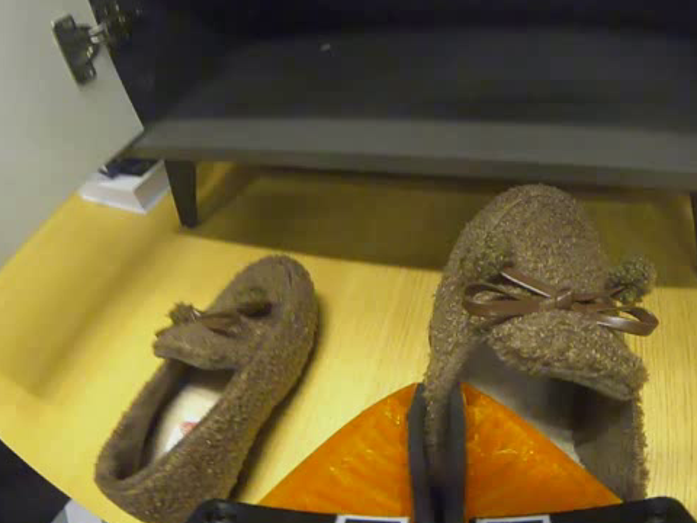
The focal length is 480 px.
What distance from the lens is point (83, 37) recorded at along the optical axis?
0.872 ft

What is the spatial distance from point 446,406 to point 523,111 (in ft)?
0.69

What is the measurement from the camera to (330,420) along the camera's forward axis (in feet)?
0.88

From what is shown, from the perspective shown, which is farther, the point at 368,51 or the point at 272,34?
the point at 272,34

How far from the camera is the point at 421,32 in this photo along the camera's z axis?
378 mm

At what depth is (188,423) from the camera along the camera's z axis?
0.790 feet

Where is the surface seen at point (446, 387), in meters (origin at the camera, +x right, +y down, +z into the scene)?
(0.028, 0.044, 0.135)

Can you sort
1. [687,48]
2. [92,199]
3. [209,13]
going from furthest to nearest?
[92,199] → [209,13] → [687,48]

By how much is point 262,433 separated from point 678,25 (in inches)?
20.18

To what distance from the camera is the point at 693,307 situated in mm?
255

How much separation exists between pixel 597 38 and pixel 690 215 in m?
0.19

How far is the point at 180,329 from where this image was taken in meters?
0.24

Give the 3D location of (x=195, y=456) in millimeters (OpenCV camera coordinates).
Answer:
(-74, 104, 192)

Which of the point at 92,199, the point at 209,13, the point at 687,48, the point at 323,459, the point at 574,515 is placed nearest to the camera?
the point at 574,515

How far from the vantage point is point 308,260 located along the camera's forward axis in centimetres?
36.9

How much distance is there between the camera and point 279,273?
0.29 m

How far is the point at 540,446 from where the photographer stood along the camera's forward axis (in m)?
0.10

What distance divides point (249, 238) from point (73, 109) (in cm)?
19.5

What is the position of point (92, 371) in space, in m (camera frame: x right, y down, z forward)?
(-0.215, 0.109, 0.334)

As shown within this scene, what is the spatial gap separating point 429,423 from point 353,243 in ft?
0.85

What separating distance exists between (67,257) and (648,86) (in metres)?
0.57

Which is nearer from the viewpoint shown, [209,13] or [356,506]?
[356,506]
